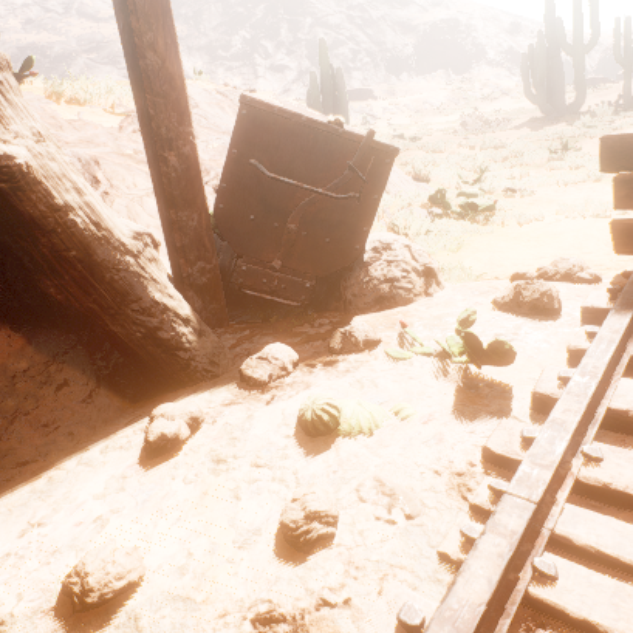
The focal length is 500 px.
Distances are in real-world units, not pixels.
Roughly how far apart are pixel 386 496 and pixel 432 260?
7.44 feet

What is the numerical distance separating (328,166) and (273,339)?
1123mm

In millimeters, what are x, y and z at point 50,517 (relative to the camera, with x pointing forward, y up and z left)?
(1694, -649, 865)

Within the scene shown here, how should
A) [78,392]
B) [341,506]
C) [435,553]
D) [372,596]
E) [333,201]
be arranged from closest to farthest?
[372,596], [435,553], [341,506], [78,392], [333,201]

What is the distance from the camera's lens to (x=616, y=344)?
1940 mm

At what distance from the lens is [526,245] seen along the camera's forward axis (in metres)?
4.99

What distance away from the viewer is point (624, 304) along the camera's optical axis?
2.22 metres

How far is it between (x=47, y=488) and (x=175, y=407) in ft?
1.67

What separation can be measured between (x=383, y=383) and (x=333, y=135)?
5.20ft

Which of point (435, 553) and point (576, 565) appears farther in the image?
point (435, 553)

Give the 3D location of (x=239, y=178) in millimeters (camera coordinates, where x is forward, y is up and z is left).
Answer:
(3011, 854, 471)

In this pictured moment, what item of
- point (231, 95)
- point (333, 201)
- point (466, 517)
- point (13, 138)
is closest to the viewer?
point (466, 517)

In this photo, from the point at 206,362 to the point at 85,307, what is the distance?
0.64 m

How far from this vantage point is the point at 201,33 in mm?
50893

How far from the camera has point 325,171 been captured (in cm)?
303

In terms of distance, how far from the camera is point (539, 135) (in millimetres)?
12612

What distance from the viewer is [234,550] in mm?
1548

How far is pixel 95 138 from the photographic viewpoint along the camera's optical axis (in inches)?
158

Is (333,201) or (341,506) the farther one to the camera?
(333,201)

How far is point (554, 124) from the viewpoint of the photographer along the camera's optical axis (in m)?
16.7

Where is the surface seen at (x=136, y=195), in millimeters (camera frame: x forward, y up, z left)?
(3659, 904, 1322)

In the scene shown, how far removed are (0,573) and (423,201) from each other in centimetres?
598

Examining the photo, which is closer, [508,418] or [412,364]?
[508,418]
